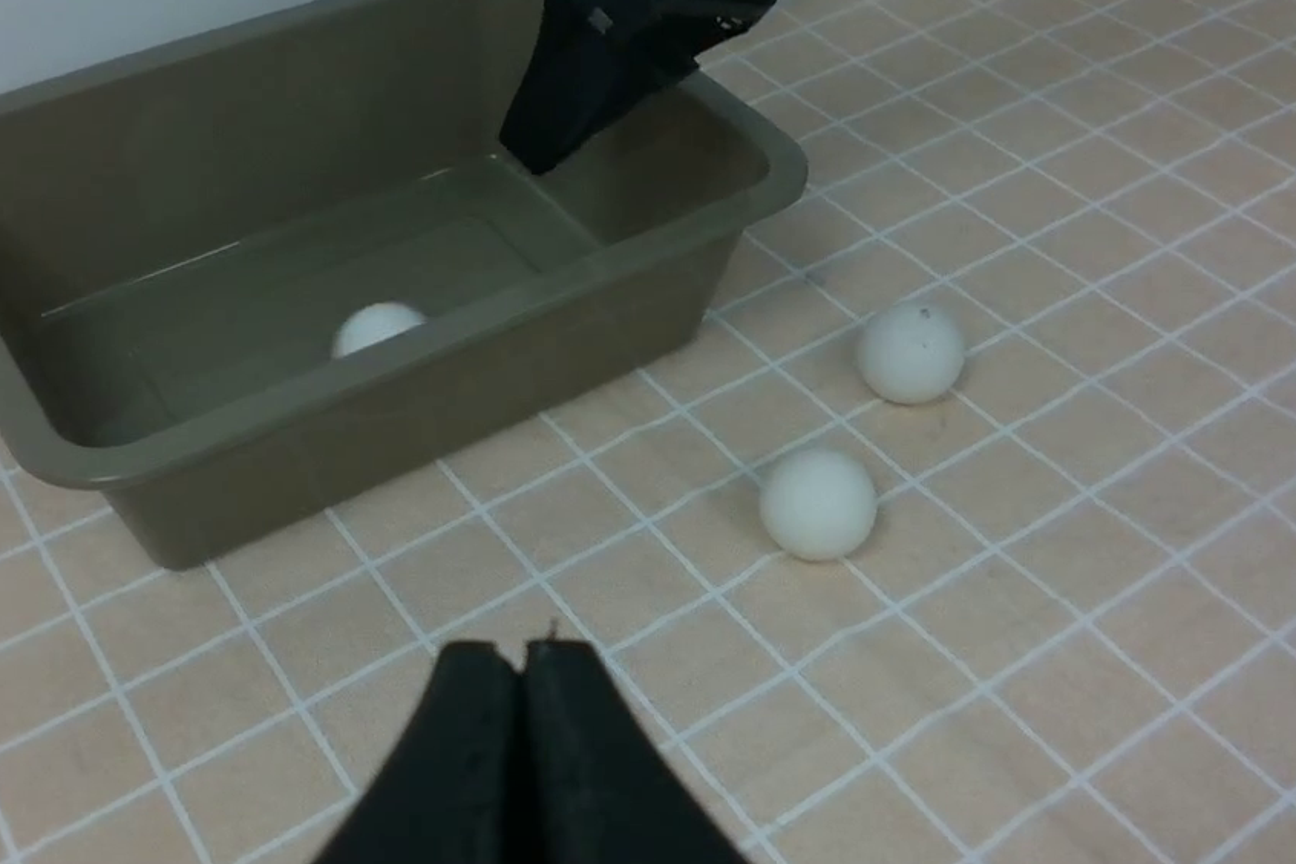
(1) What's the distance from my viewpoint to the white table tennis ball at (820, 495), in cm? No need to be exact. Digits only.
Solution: 48
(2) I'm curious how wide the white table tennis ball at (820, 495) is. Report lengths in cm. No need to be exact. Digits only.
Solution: 4
